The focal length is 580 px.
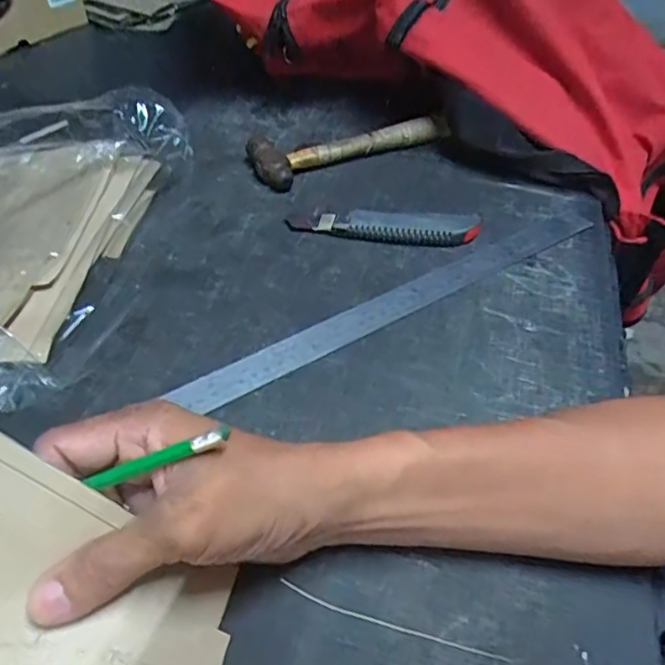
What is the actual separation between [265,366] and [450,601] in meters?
0.186

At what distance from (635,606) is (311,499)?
19.2 cm

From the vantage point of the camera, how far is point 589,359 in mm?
415

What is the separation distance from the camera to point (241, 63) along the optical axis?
90.8 cm

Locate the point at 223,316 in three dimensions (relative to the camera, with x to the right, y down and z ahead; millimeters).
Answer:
(-82, -12, 435)

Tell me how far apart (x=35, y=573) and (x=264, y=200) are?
1.289 feet

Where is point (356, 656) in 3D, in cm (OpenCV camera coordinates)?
(1.1, 15.2, 27.0)

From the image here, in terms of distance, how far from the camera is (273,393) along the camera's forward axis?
0.380m

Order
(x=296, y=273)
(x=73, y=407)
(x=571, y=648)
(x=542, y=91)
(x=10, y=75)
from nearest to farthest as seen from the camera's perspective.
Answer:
(x=571, y=648) < (x=73, y=407) < (x=296, y=273) < (x=542, y=91) < (x=10, y=75)

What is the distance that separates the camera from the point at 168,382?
15.28 inches

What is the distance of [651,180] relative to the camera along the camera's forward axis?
74.9 cm

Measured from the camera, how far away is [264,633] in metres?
0.275

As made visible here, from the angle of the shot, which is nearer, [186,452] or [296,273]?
[186,452]

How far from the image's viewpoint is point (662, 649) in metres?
0.297

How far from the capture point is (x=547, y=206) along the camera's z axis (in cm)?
54.9

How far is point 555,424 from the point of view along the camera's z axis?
0.299 meters

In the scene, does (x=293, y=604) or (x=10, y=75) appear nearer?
(x=293, y=604)

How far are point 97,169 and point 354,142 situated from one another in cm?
24.9

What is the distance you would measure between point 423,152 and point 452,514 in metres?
0.413

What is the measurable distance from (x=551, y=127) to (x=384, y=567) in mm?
611

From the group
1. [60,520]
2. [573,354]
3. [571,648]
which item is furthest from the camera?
[573,354]

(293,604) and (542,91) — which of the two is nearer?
(293,604)

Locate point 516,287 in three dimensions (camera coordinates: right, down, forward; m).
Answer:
(0.150, -0.036, 0.468)
